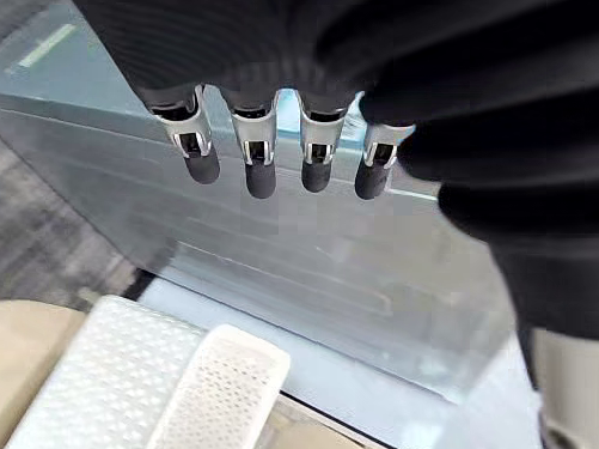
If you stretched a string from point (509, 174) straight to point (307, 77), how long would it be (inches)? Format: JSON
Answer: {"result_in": 2}
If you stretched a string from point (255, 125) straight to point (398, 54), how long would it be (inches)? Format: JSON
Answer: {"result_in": 3}
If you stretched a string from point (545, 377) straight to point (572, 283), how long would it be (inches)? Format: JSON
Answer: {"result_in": 2}
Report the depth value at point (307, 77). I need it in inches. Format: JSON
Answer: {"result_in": 3}
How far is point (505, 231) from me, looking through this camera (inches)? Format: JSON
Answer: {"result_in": 3}
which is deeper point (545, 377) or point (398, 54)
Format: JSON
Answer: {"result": "point (545, 377)"}
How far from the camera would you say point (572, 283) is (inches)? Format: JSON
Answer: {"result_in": 3}
